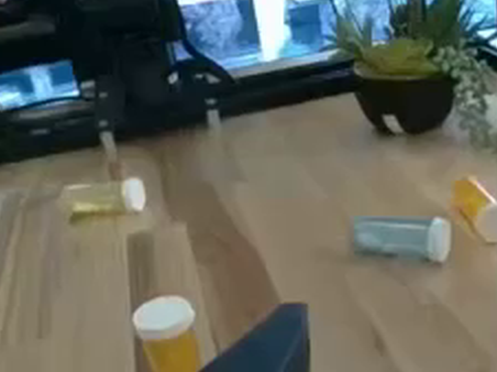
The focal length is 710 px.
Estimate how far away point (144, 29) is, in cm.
69.4
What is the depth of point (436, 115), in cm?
63.9
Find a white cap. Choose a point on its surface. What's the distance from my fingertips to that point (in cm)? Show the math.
Where the fingertips would meet: pixel (418, 329), depth ≈ 10.9 cm
White cap: pixel (163, 318), depth ≈ 32.0 cm
Ahead = object depth − fingertip depth = 32.0 − 10.9 = 21.1 cm
Right of the fingertips ≈ -9.4 cm
Down from the fingertips ≈ 3.1 cm
Straight-line distance = √(ahead² + right² + down²) = √(21.1² + (-9.4)² + 3.1²) = 23.3 cm
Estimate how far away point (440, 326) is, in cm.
39.5
